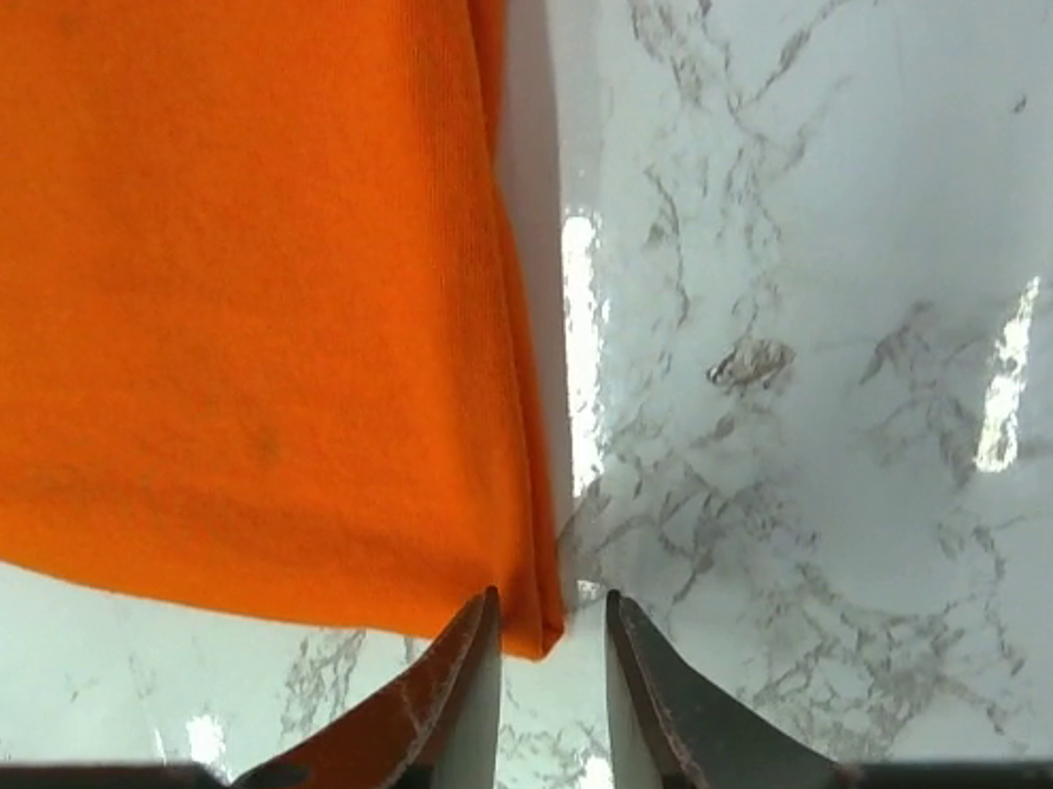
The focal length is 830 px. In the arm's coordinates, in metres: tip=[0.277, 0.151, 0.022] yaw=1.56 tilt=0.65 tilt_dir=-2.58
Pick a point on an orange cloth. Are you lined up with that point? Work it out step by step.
Orange cloth: pixel (209, 354)
Going straight down, the gripper lands at: (576, 587)
Gap right in the image ≈ -0.072 m
Gap up in the image ≈ 0.042 m
Image right, in the arm's axes = (cos(yaw), sin(yaw)) = (cos(1.56), sin(1.56)) = (0.011, 1.000)
Image up, in the arm's axes = (-sin(yaw), cos(yaw)) = (-1.000, 0.011)
Move = gap right × image right + gap up × image up = -0.072 × (0.011, 1.000) + 0.042 × (-1.000, 0.011) = (-0.043, -0.072) m
New position = tip + move = (0.277, 0.151) + (-0.043, -0.072) = (0.234, 0.079) m
Distance to move = √((-0.043)² + (-0.072)²) = 0.084 m
Lined up (within 0.02 m)? 0.084 ≥ 0.02, so no
